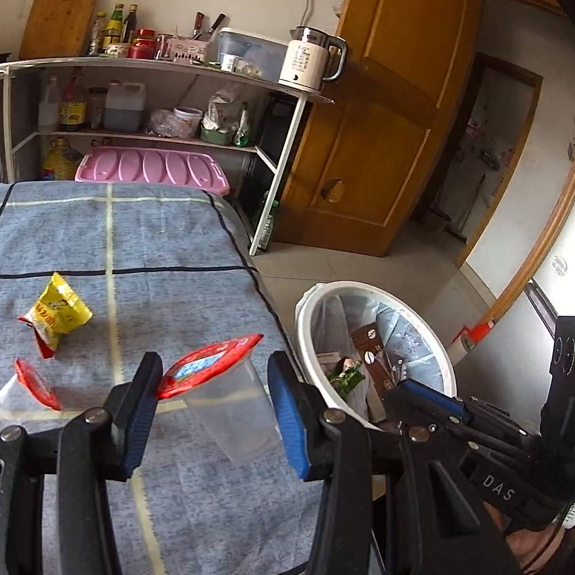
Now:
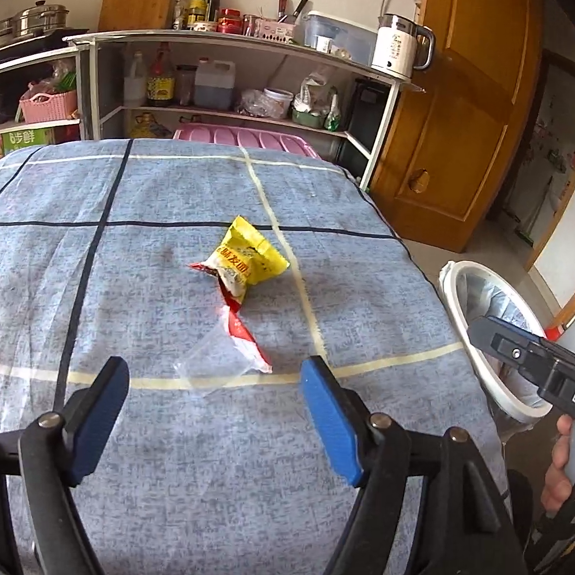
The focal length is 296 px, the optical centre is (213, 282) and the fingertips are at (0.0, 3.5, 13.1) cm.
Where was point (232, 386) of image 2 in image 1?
[38, 419]
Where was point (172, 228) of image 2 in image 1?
[21, 279]
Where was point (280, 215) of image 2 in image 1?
[118, 258]
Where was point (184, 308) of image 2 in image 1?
[14, 354]
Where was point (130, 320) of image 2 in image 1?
out of view
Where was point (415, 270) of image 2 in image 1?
[257, 301]
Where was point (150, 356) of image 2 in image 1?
out of view
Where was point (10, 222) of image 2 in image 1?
out of view
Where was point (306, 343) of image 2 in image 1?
[107, 384]
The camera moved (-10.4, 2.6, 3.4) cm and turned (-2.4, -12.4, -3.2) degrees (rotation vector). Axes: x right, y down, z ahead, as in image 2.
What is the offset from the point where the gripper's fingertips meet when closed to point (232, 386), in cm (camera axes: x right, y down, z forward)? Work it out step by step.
Match in image 1: (38, 419)
Lens distortion: too large to triangulate
Depth: about 16.8 cm
Right of the camera: about 1.1 cm
Down from the camera: about 6.2 cm
Offset = (right, down, depth) - fingertips = (1.1, 6.2, 16.8) - (0.0, 3.5, 13.1) = (1.1, 2.7, 3.7) cm
Would closing now pinch that exact spot? no
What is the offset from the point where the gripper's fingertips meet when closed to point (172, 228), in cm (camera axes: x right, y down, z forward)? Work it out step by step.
Match in image 1: (21, 279)
Lens distortion: too large to triangulate
Depth: about 26.8 cm
Right of the camera = (x - centre x) * depth / focal length = (172 - 213) * 26.8 / 296 = -3.7 cm
Down from the camera = (y - centre y) * depth / focal length = (228 - 282) * 26.8 / 296 = -4.9 cm
Offset = (right, down, depth) - fingertips = (-3.7, -4.9, 26.8) - (0.0, 3.5, 13.1) = (-3.7, -8.4, 13.7) cm
Would closing now pinch that exact spot? no
